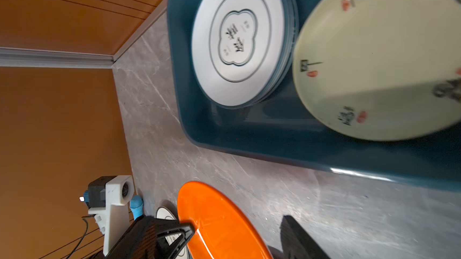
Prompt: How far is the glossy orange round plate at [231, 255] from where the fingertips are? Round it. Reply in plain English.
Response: That's about 0.13 meters.

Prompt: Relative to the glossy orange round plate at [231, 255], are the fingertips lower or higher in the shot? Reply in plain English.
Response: In the shot, the fingertips appear higher than the glossy orange round plate at [231, 255].

